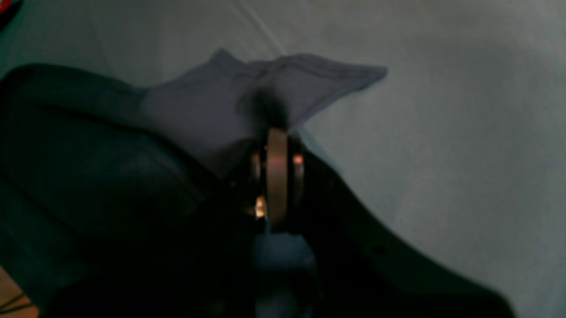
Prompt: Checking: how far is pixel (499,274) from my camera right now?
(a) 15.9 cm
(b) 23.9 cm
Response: (a)

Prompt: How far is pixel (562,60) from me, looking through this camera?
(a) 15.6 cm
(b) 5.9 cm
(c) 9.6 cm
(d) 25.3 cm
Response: (a)

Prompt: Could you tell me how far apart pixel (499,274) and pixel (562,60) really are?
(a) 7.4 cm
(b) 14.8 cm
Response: (b)

